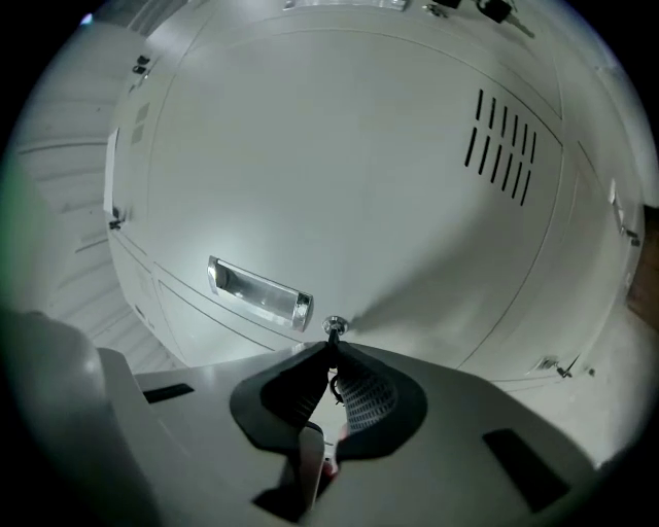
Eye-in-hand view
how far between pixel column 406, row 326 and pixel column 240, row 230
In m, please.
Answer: approx 0.16 m
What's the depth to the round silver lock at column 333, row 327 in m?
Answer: Approximately 0.12 m.
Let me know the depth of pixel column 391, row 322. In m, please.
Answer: Maybe 0.12 m.
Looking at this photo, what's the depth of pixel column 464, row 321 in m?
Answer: That's 0.11 m.
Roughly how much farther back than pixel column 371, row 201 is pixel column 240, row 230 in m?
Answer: Pixel column 240, row 230 is farther by 0.02 m.
